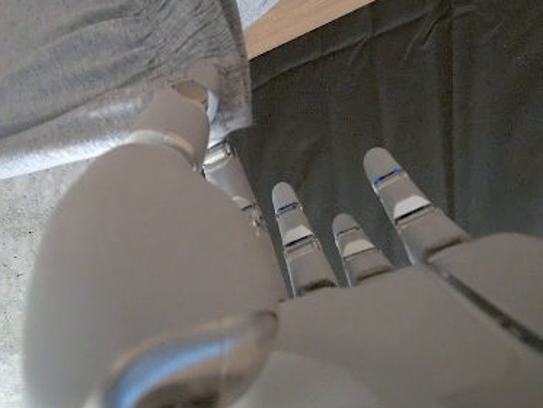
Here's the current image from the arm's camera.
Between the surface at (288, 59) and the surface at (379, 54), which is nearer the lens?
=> The surface at (379, 54)
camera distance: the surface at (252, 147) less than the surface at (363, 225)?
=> No
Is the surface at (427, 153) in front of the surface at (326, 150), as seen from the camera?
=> Yes
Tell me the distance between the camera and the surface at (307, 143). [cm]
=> 63.6 cm
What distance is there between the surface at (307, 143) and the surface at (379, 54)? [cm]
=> 17.3 cm
